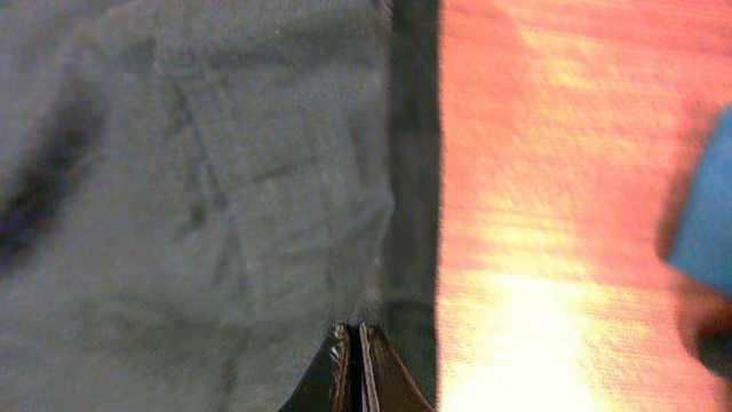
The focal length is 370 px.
Tell me how far into the scene point (170, 239) sits, measured from the camera. Report lengths in meters.
0.159 m
Estimate the distance from the camera to point (265, 366). Report lengths in meters.
0.156 m
Tell me how far into the scene point (721, 118) sits, measured from the camera. Report lengths in meters.
0.172 m
Distance of point (160, 34) relative to point (721, 118) (meters)?
0.262 m
Please tell me the depth of point (724, 268) as seen from the camera. Report lengths in meters.
0.163 m
What's the range from the camera to point (312, 229) (meters)?
0.160 m
Point (312, 229) and point (170, 239): distance (meters)?
0.061 m
How far off is point (700, 81) from whoever took this picture (meters)?
0.181 m
